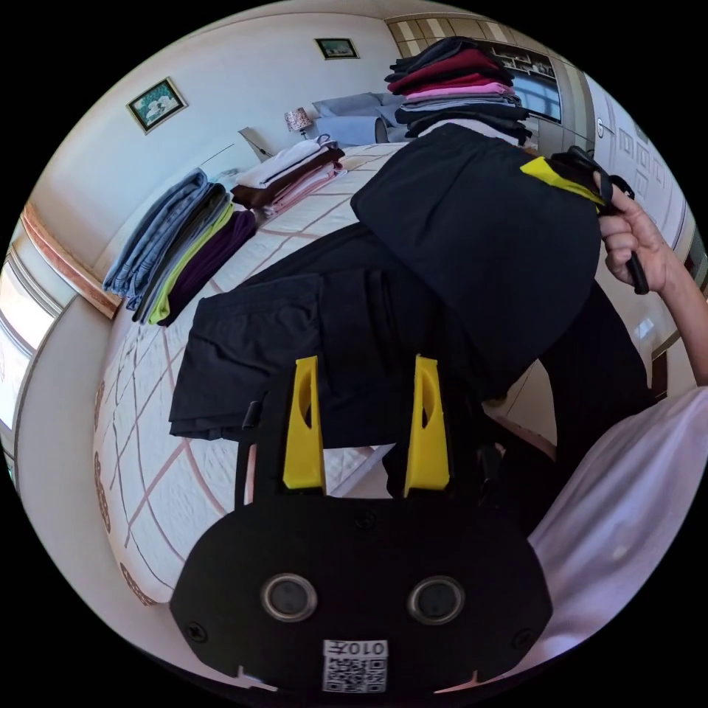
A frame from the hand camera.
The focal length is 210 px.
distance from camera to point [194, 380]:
28.6 centimetres
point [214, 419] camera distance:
24.5 centimetres
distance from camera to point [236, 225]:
48.8 centimetres
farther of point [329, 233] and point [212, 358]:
point [329, 233]
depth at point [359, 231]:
34.4 centimetres
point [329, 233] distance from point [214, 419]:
38.8 centimetres
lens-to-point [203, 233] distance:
43.4 centimetres
